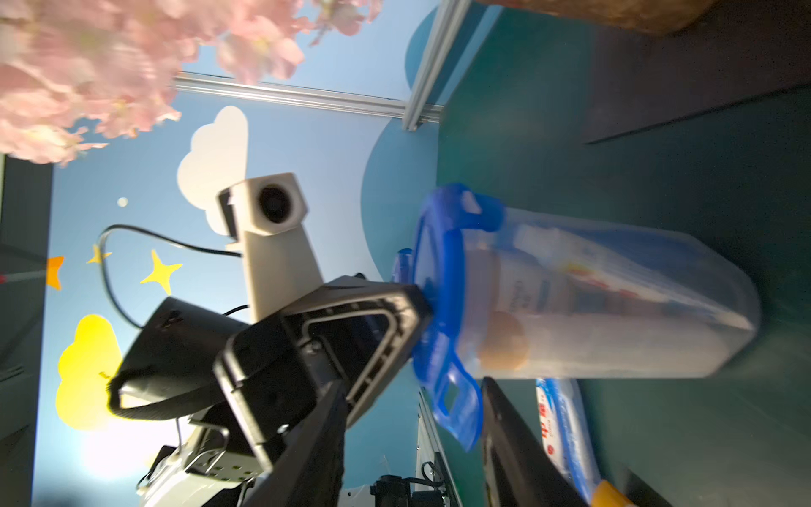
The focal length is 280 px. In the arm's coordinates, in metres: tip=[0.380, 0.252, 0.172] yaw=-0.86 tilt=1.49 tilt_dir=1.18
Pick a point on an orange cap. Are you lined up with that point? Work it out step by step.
Orange cap: pixel (505, 341)
Where the gripper would land if lowered vertically: (784, 415)
Error right in the picture ≈ 0.002 m
Error up in the picture ≈ 0.019 m
Picture right, in the arm's axes = (cos(yaw), sin(yaw)) = (cos(-0.86), sin(-0.86)) = (0.652, -0.758)
Picture up, in the arm's axes = (-sin(yaw), cos(yaw)) = (0.758, 0.652)
Move = error right · picture right + error up · picture up = 0.002 · (0.652, -0.758) + 0.019 · (0.758, 0.652) = (0.016, 0.011) m
Target = tip + move = (0.380, 0.252) + (0.016, 0.011) = (0.396, 0.263) m
Distance to move = √(0.016² + 0.011²) = 0.019 m
Lined up (within 0.02 m)? 0.019 < 0.02, so yes
